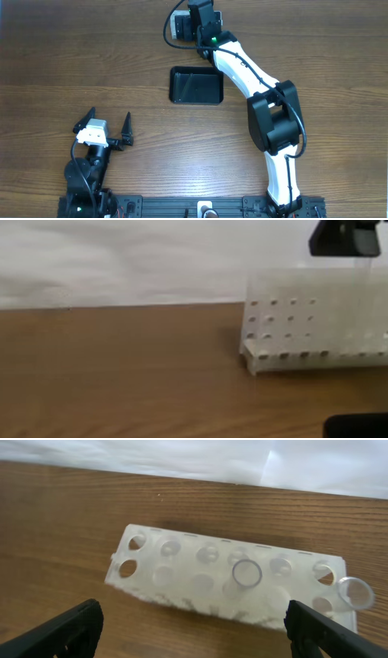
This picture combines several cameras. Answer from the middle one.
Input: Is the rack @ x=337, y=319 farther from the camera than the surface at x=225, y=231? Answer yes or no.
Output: No.
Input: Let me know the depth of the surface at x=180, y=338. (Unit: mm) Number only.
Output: 557
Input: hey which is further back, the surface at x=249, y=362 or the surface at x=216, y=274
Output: surface at x=216, y=274
